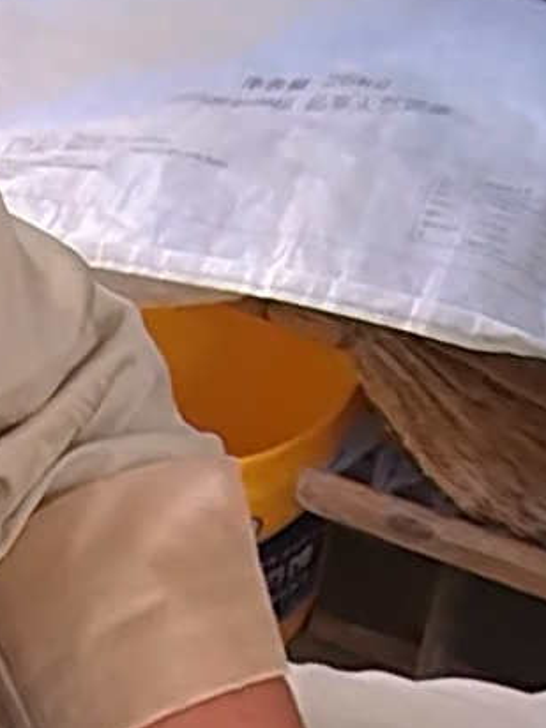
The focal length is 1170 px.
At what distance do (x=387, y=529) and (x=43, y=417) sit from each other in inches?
15.08

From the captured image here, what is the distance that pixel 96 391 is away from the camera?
0.315 metres

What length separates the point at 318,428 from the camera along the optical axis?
0.795 m

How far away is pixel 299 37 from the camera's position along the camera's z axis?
79.1 cm

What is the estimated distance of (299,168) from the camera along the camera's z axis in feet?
2.261

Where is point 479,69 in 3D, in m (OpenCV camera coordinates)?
(0.128, -0.182, 0.727)

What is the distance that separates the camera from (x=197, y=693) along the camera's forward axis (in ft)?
0.961

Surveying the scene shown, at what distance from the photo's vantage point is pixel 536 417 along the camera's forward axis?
70.3 centimetres

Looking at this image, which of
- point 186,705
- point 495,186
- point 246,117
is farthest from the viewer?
point 246,117

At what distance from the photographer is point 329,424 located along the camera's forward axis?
79.2 cm

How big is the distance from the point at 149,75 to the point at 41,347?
1.791 feet

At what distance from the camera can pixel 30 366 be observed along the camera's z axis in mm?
287

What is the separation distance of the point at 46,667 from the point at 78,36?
0.597m

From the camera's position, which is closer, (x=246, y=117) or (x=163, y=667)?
(x=163, y=667)

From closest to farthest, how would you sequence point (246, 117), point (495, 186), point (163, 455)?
point (163, 455) < point (495, 186) < point (246, 117)

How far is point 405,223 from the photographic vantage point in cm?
64.7

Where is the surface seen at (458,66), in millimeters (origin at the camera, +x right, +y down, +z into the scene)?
(117, -188, 738)

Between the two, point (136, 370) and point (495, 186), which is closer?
point (136, 370)

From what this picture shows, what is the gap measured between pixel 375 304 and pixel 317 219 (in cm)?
7.5

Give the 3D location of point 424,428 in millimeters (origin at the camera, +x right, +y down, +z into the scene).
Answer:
(87, 36, 702)

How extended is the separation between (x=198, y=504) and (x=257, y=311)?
48.3 cm

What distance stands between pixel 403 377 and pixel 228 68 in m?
0.249

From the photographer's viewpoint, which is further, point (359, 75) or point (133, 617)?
point (359, 75)
